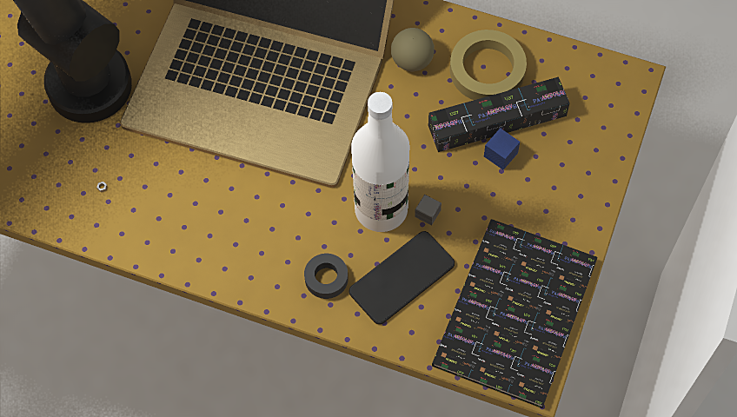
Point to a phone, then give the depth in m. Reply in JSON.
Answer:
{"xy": [401, 277], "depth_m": 1.864}

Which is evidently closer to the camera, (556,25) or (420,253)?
(420,253)

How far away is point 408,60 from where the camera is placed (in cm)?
196.9

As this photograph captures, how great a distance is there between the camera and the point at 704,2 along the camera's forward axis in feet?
9.608

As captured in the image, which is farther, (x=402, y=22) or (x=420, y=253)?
(x=402, y=22)

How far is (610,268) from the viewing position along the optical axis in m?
2.662

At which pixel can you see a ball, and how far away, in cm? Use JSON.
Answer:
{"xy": [412, 49], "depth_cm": 196.2}

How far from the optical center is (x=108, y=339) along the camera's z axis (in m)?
2.613

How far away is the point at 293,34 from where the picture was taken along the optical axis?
203.2 cm

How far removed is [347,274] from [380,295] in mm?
55

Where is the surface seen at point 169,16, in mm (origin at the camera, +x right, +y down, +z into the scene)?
(-304, -292, 2050)

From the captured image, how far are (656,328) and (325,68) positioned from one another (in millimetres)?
755

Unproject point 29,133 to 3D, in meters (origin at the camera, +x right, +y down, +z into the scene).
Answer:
(-0.500, -0.111, 1.980)

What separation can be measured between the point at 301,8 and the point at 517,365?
2.053 ft

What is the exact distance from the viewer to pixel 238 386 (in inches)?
101.11

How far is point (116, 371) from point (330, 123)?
0.872 meters

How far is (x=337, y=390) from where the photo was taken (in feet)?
8.405

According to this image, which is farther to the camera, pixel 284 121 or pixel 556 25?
pixel 556 25

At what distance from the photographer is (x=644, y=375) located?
2.227 m
